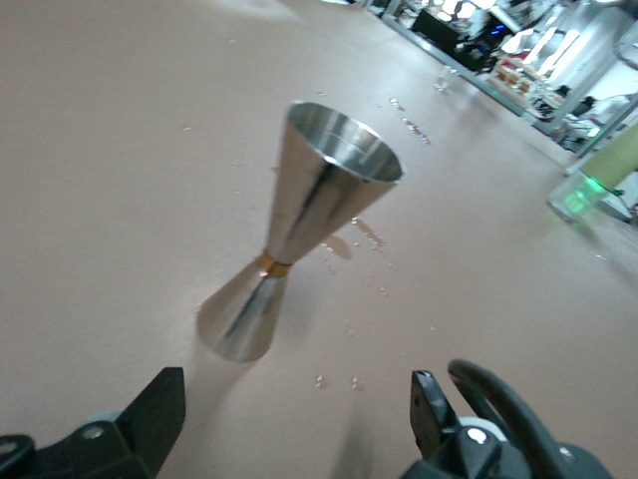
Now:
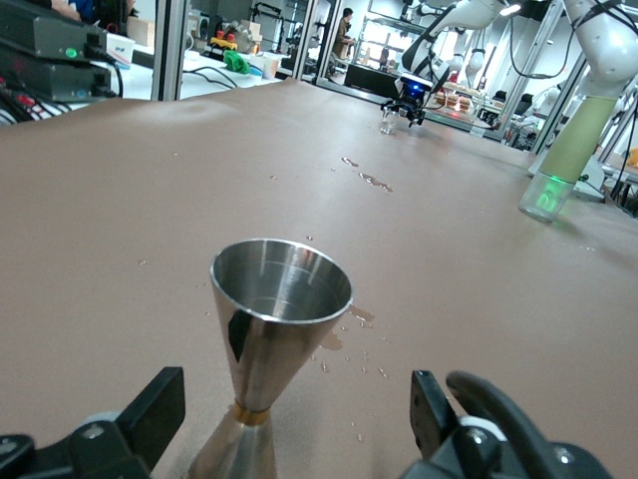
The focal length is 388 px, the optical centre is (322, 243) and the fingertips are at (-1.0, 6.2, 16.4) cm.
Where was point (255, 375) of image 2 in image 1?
[293, 221]
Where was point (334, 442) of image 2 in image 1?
[327, 328]
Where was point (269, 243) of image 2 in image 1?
[339, 115]
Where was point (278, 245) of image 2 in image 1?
[344, 121]
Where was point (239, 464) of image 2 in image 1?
[251, 307]
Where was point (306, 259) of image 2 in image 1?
[365, 141]
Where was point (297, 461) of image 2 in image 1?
[294, 329]
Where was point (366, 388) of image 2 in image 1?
[364, 298]
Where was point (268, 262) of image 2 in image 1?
[330, 134]
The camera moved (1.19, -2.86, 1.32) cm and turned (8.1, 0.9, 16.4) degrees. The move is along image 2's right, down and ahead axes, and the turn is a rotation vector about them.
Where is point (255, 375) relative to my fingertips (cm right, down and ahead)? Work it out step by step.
In image 1: (293, 221)
Lens distortion: small
With the camera's turn undone = (293, 221) rotated by (-8.1, -0.9, -16.4) degrees = (290, 285)
Shift in y = 285 - 375 = -90 px
Pixels from centre = 285 - 243 = 42 px
Depth = (focal length × move down - pixels from centre × move ahead) / shift = (388 × (-2.86) - 42 × 1.32) / (-90) = (-1109.68 - 55.44) / (-90) = -1165.12 / (-90) = 12.9 cm
Right of the camera = (x - centre x) × depth / focal length = (255 - 322) × 12.9 / 388 = -2.2 cm
Down from the camera = (y - centre y) × depth / focal length = (375 - 243) × 12.9 / 388 = 4.4 cm
From the fingertips = (right, down, depth) - fingertips = (-2.2, 4.4, 12.9) - (-1.0, 6.2, 16.4) = (-1.2, -1.8, -3.5) cm
Between the fingers? no
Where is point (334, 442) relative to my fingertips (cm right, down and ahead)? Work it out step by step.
In image 1: (327, 328)
Lens distortion: small
With the camera's turn undone = (327, 328) rotated by (-8.1, -0.9, -16.4) degrees = (354, 383)
Shift in y = 383 - 442 = -59 px
Pixels from centre = 383 - 243 = 140 px
Depth = (focal length × move down - pixels from centre × move ahead) / shift = (388 × (-2.86) - 140 × 1.32) / (-59) = (-1109.68 - 184.8) / (-59) = -1294.48 / (-59) = 21.9 cm
Right of the camera = (x - centre x) × depth / focal length = (334 - 322) × 21.9 / 388 = 0.7 cm
Down from the camera = (y - centre y) × depth / focal length = (442 - 243) × 21.9 / 388 = 11.2 cm
From the fingertips = (right, down, depth) - fingertips = (0.7, 11.2, 21.9) - (-1.0, 6.2, 16.4) = (1.7, 5.0, 5.5) cm
Between the fingers? no
